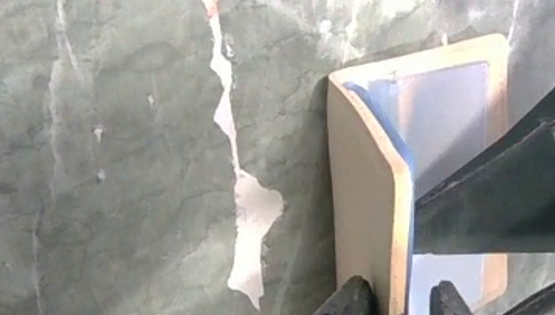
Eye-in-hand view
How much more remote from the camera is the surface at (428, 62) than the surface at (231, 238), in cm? 3.4
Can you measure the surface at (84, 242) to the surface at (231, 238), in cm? 3.8
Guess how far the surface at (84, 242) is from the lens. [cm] 15.5
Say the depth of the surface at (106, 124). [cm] 15.3
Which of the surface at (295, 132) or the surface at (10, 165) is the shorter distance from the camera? surface at (10, 165)
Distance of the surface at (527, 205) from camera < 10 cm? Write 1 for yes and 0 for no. 0
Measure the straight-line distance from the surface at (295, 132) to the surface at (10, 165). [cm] 7.0
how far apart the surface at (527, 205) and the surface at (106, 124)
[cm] 11.7
